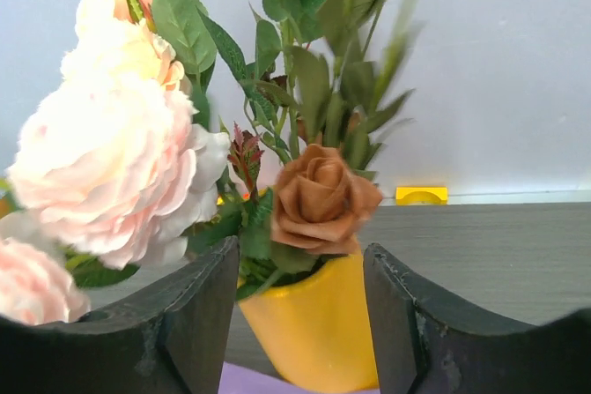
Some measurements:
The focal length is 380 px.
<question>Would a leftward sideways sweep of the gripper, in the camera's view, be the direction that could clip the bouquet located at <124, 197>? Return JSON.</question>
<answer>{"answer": "yes"}</answer>
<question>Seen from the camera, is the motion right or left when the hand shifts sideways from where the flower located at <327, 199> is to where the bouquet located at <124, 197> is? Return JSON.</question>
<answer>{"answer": "left"}</answer>
